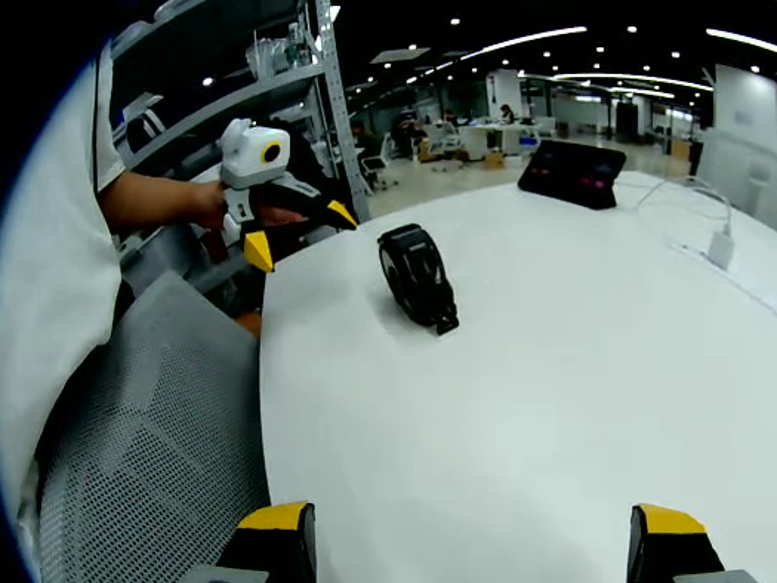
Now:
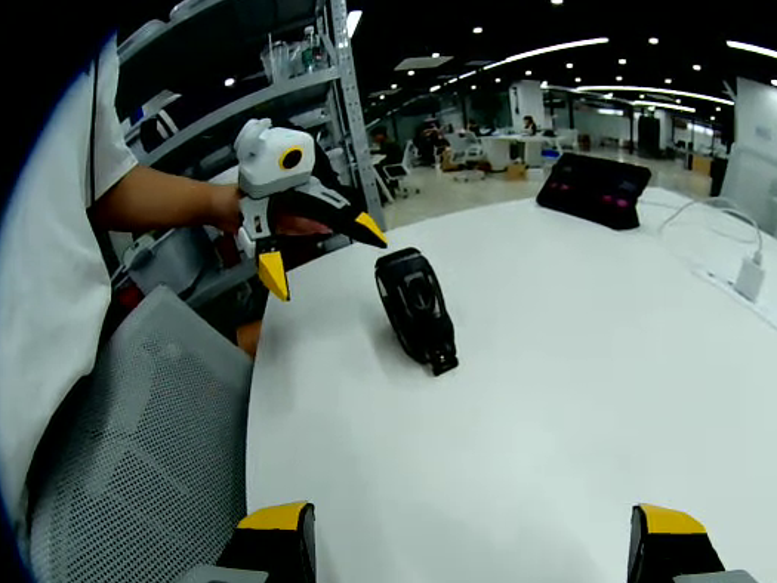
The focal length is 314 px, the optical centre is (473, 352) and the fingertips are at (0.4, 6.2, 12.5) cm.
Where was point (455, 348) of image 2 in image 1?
[456, 309]
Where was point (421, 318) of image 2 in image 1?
[424, 284]
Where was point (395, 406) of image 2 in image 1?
[404, 363]
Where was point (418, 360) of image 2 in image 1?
[421, 323]
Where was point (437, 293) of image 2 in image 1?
[438, 262]
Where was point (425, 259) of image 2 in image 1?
[426, 233]
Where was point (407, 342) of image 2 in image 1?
[411, 306]
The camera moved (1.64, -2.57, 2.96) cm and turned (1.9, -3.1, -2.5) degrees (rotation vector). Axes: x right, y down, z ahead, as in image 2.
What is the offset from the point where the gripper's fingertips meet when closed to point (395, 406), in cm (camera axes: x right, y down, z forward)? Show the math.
Match in image 1: (404, 363)
Lens distortion: small
Without the rotation = (404, 363) rotated by (-1.9, 3.1, 2.5) degrees = (421, 371)
Disparity in y = 371 − 406 = -35 px
Pixels from centre = 371 − 352 = 19 px
Depth = (focal length × move down − pixels from centre × move ahead) / disparity = (314 × (-2.57) − 19 × 2.96) / (-35) = (-806.98 − 56.24) / (-35) = -863.22 / (-35) = 24.7 cm
Right of the camera ≈ -6.3 cm
Down from the camera ≈ 4.4 cm
Offset = (right, down, depth) − fingertips = (-6.3, 4.4, 24.7) − (0.4, 6.2, 12.5) = (-6.7, -1.8, 12.2) cm
Between the fingers? no
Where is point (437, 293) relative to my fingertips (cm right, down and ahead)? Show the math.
Match in image 1: (438, 262)
Lens distortion: small
Without the rotation = (438, 262) rotated by (-1.9, 3.1, 2.5) degrees = (459, 272)
Disparity in x = 459 − 437 = 22 px
Pixels from centre = 459 − 473 = -14 px
Depth = (focal length × move right − pixels from centre × move ahead) / disparity = (314 × 1.64 − (-14) × 2.96) / 22 = (514.96 − (-41.44)) / 22 = 556.4 / 22 = 25.3 cm
Right of the camera = (x − centre x) × depth / focal length = (437 − 473) × 25.3 / 314 = -2.9 cm
Down from the camera = (y − centre y) × depth / focal length = (293 − 352) × 25.3 / 314 = -4.8 cm
Offset = (right, down, depth) − fingertips = (-2.9, -4.8, 25.3) − (0.4, 6.2, 12.5) = (-3.3, -11.0, 12.8) cm
Between the fingers? no
